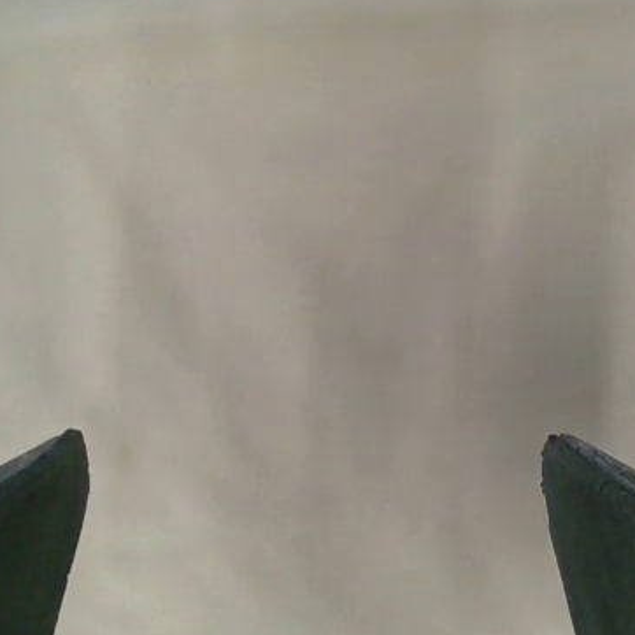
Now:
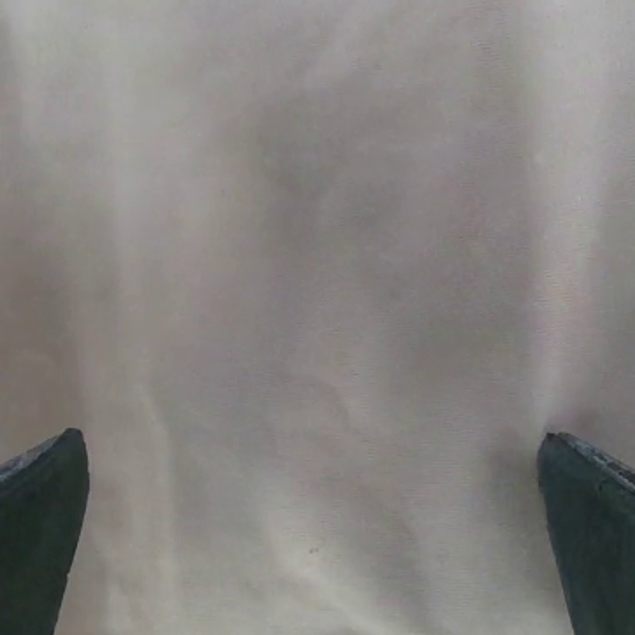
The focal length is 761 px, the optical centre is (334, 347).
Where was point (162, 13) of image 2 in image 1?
[378, 249]
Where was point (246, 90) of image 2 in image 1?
[435, 314]
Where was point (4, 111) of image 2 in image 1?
[243, 295]
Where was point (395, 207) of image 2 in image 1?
[535, 412]
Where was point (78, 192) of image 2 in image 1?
[294, 362]
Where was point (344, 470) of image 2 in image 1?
[475, 594]
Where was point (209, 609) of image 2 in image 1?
out of view
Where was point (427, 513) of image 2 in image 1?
[534, 633]
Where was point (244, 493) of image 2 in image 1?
[394, 601]
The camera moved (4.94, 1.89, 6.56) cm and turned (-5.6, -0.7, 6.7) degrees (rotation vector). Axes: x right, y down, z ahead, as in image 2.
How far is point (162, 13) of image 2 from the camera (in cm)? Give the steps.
In image 1: (378, 249)
Lens distortion: small
Corrected for the turn = (378, 249) rotated by (5.6, 0.7, -6.7) degrees = (372, 167)
Parallax in x = 372 − 162 = 210 px
Pixels from centre = 372 − 334 = 38 px
Depth = (focal length × move right − pixels from centre × move ahead) / parallax = (761 × 4.94 − 38 × 6.56) / 210 = (3759.34 − 249.28) / 210 = 3510.06 / 210 = 16.7 cm
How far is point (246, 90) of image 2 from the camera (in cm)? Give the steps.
In image 1: (435, 314)
Lens distortion: small
Corrected for the turn = (435, 314) rotated by (5.6, 0.7, -6.7) degrees = (437, 227)
Parallax in x = 437 − 246 = 191 px
Pixels from centre = 437 − 334 = 103 px
Depth = (focal length × move right − pixels from centre × move ahead) / parallax = (761 × 4.94 − 103 × 6.56) / 191 = (3759.34 − 675.68) / 191 = 3083.66 / 191 = 16.1 cm
